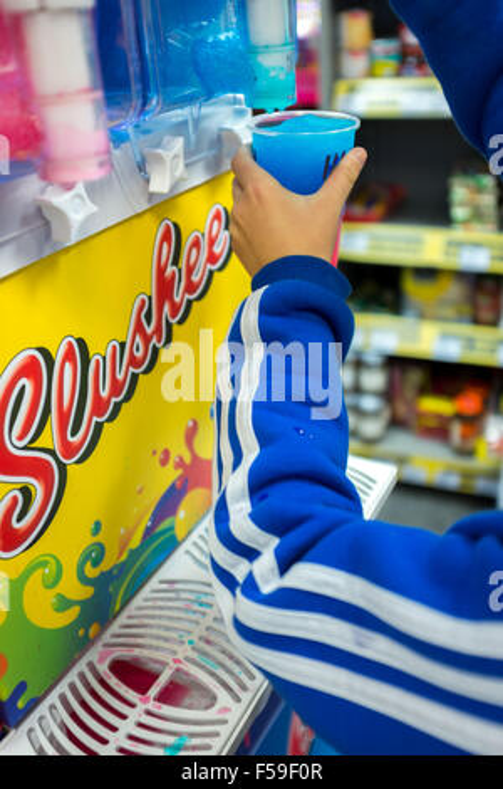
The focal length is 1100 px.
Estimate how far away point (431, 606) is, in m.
0.730
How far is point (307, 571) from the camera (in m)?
0.759
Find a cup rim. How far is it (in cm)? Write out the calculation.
Pixel: (297, 113)
Opposite edges: (250, 123), (361, 121)
Span in the image = sqrt((361 - 250)^2 + (123 - 121)^2) = 111 px
Physical span: about 9.0 cm
Depth = focal length * physical span / span in the image = 1100 * 9.0 / 111 = 89.2 cm
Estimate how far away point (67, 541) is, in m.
0.844
